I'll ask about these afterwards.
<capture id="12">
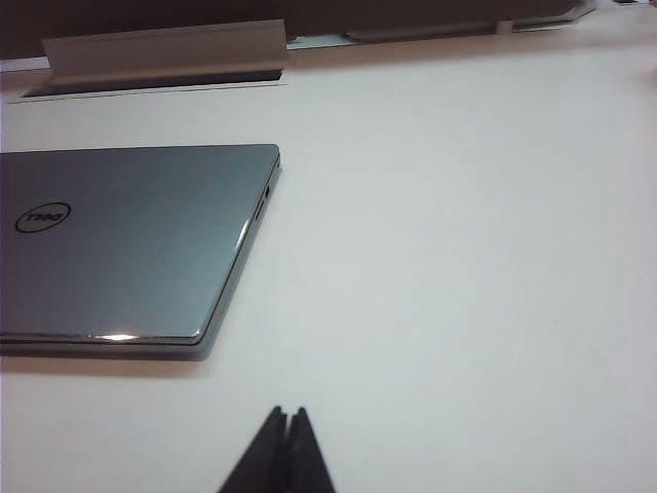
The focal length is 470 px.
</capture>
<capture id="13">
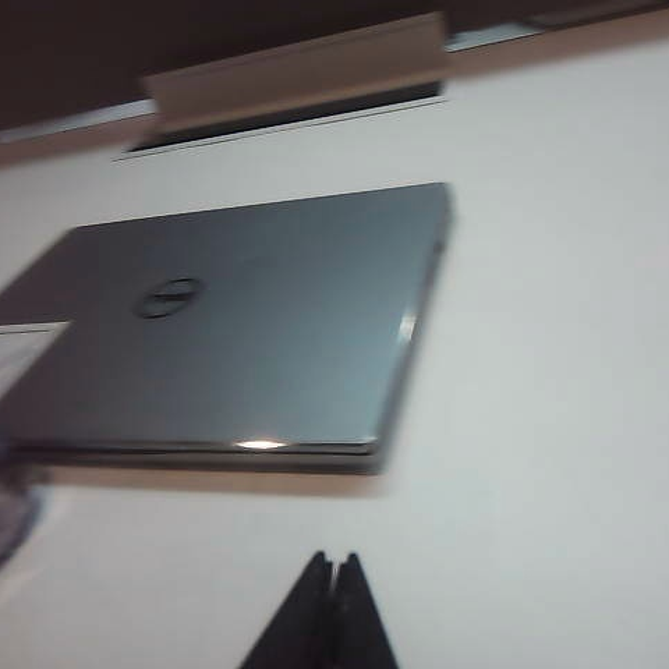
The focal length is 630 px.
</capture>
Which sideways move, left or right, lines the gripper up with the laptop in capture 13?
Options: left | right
left
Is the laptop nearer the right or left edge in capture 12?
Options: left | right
left
